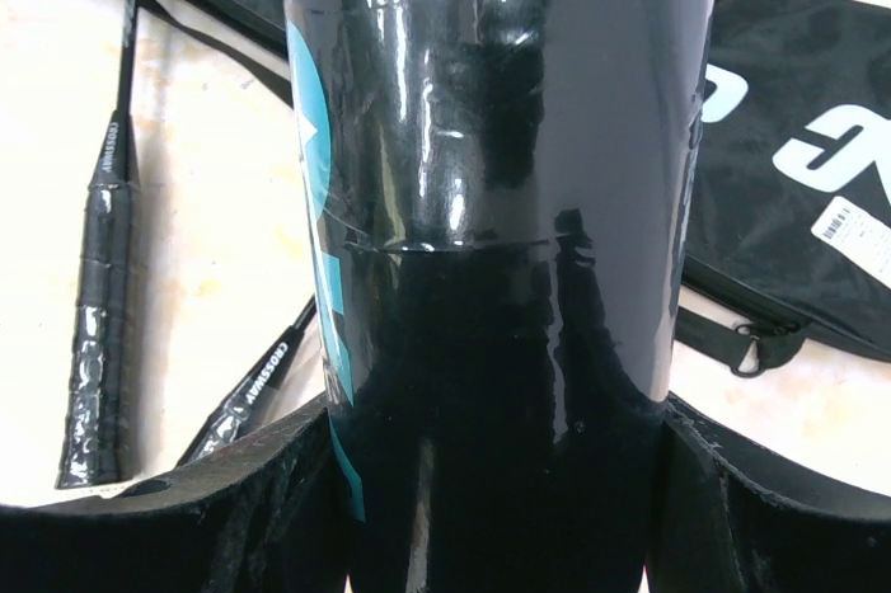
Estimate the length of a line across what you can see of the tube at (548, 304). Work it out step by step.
Actual size ~ 5.6 cm
Edge pixels: (319, 304), (676, 304)
Size in pixels = 676 - 319 = 357 px
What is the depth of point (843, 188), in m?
0.324
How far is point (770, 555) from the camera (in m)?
0.070
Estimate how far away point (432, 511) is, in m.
0.086
